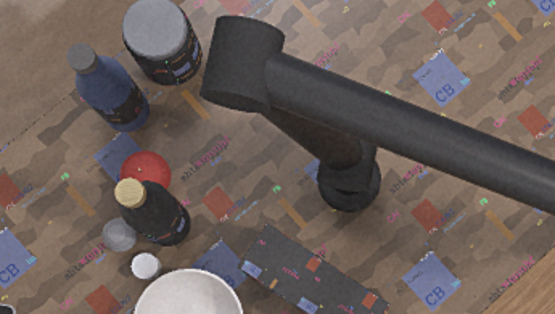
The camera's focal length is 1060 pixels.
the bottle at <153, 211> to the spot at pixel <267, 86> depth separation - 0.30 m.
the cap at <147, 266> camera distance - 1.36 m.
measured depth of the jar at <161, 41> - 1.32 m.
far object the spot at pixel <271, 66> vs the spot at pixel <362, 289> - The spot at pixel <362, 289>.
